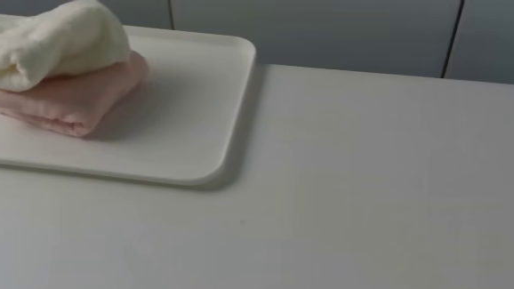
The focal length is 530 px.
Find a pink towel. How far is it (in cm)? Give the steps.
Location: (76, 92)
Edge pixels: (67, 77), (83, 136)
Size in pixels = √((83 - 67)² + (136 - 77)²) = 61 px
Actual size ≈ 5.9 cm
Distance from the camera = focal length × actual size / size in pixels = 530 × 5.9 / 61 = 51.3 cm
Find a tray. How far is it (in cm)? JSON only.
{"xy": [183, 132], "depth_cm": 55.9}
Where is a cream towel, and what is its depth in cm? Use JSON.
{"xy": [59, 40], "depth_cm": 48.1}
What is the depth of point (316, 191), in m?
0.51
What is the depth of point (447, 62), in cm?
66.2
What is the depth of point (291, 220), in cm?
48.5
